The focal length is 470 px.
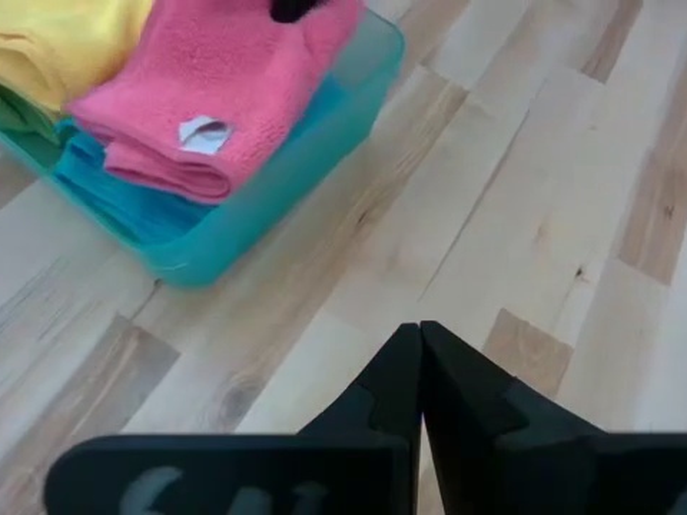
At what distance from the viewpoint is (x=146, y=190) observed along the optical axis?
249mm

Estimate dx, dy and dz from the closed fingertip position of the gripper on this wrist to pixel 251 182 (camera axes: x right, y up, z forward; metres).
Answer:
(-0.060, 0.055, 0.111)

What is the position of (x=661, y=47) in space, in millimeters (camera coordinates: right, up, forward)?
(282, 186, 390)

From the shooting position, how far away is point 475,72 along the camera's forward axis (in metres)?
0.350

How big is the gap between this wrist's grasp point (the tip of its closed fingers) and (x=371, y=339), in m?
0.141

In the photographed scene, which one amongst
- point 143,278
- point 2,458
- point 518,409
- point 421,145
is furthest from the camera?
point 421,145

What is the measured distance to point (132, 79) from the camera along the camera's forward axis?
0.227 metres

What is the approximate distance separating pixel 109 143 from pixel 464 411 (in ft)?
0.683

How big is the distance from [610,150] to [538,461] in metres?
0.348

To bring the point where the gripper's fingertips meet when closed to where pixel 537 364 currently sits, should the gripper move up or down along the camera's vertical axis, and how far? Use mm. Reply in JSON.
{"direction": "down", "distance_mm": 39}

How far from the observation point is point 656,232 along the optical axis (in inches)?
11.74

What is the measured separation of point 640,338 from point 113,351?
290 millimetres

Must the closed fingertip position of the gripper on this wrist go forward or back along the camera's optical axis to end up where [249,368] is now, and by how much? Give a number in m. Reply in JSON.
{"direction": "forward", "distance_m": 0.127}

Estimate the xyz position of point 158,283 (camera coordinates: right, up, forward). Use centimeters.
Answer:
(-9.7, -1.4, 25.1)

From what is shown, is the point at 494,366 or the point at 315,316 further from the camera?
the point at 315,316

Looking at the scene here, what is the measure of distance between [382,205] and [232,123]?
0.361 feet

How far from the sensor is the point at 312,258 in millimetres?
266

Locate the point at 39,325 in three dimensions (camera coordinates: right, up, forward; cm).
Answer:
(-14.9, -3.3, 23.5)

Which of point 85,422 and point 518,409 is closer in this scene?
point 518,409

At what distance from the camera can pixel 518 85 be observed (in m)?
0.349

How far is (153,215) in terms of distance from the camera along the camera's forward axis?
248mm

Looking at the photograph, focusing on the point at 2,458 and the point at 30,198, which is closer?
the point at 2,458

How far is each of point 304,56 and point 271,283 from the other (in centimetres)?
12.0

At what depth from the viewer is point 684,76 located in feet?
1.235

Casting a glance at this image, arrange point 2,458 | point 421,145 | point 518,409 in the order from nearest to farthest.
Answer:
point 518,409 < point 2,458 < point 421,145

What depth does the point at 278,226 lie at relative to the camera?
0.896ft

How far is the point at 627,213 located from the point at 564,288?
0.083 metres
